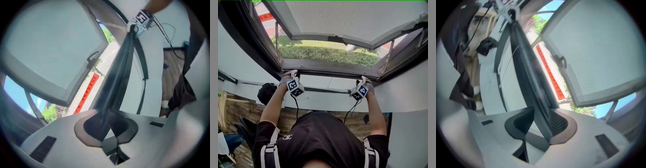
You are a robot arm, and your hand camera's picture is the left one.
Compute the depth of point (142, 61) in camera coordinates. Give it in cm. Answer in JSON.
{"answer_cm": 56.9}

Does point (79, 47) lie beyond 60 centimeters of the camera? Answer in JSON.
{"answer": false}

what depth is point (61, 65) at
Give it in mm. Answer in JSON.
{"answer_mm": 247}

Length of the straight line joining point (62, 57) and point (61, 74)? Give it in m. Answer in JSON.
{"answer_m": 0.110}

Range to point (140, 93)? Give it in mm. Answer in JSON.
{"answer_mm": 707}

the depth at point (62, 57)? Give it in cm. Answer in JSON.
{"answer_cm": 24.1}

